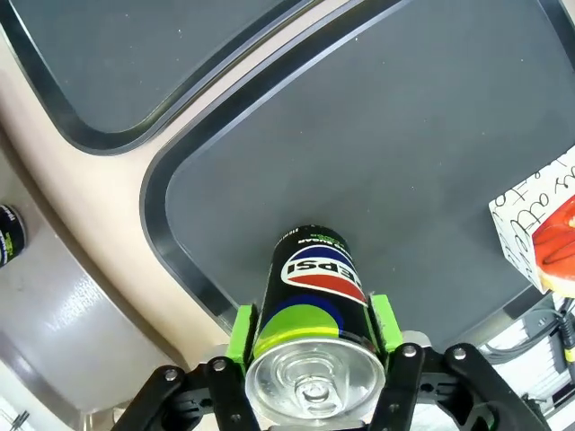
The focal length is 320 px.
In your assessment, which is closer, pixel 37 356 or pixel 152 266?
pixel 152 266

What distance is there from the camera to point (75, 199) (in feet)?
0.692

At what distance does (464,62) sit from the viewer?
6.51 inches

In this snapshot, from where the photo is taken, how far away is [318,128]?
187mm

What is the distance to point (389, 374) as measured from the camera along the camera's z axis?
0.087 meters

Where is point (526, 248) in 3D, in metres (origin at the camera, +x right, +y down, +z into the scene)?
(0.141, 0.010, 0.161)

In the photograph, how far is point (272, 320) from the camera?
4.60 inches

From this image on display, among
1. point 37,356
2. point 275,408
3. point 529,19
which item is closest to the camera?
point 275,408

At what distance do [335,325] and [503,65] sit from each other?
0.196m

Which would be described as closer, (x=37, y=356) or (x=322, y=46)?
(x=322, y=46)

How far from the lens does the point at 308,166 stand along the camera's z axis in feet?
0.643

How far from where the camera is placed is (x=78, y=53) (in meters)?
0.167

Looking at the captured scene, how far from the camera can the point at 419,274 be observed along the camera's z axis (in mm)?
223

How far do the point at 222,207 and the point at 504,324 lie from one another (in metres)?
0.251

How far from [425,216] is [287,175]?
96mm

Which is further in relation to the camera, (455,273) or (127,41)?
(455,273)

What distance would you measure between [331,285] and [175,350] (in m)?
0.190

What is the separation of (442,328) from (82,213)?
304 millimetres

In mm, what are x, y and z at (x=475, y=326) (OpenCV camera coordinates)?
(157, 82, 242)

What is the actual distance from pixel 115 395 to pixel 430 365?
35.2 centimetres

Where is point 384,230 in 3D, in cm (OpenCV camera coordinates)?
(6.0, -0.1, 21.1)

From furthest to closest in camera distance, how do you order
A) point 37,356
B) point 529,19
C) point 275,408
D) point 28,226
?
1. point 37,356
2. point 28,226
3. point 529,19
4. point 275,408

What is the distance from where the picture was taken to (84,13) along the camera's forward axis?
15.5cm
